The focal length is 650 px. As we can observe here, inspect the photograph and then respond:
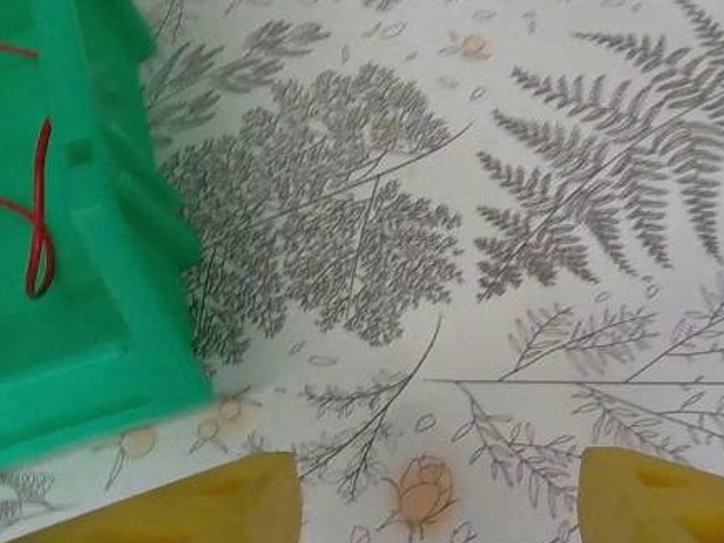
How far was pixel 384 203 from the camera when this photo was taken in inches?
9.04

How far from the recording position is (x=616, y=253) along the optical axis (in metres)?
0.213

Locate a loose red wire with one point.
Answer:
[39, 210]

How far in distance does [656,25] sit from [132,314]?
0.211 metres

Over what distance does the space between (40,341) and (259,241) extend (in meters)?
0.079

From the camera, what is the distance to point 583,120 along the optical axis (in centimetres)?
22.8

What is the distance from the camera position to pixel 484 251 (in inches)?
8.65

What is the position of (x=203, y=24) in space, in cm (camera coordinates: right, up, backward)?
(-6.3, 9.9, -26.1)

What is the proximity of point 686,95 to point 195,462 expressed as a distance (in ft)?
0.699

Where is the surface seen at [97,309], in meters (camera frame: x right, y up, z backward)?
(-0.089, -0.013, -0.229)

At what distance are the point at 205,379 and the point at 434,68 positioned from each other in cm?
13.9

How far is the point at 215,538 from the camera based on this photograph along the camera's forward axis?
71mm

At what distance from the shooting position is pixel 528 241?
0.717 feet

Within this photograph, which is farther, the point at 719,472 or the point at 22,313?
the point at 22,313

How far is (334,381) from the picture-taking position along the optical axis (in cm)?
21.5

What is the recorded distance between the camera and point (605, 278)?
212 mm

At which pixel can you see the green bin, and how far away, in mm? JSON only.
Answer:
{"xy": [112, 251], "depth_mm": 160}

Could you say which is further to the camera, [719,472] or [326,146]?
[326,146]

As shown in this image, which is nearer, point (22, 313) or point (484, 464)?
point (484, 464)
